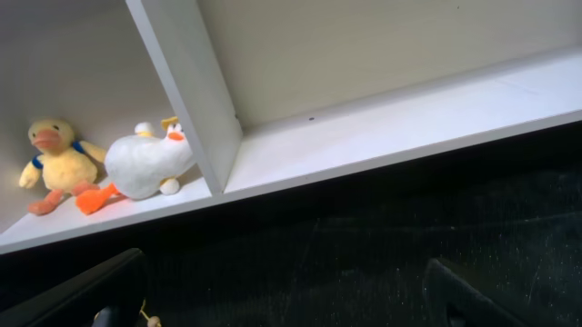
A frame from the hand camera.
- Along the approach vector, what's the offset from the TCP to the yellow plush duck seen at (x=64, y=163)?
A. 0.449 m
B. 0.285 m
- B
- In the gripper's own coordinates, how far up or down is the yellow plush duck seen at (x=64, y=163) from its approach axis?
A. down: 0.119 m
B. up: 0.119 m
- A
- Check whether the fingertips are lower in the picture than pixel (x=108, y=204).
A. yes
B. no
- A
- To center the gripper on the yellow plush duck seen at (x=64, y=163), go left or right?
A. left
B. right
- A
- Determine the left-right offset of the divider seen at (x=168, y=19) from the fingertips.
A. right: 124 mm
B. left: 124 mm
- B
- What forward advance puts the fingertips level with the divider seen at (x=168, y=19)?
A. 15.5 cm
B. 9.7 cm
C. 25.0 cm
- C
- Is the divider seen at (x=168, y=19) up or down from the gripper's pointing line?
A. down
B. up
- B
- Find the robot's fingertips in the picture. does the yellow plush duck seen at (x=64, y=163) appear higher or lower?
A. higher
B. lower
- A
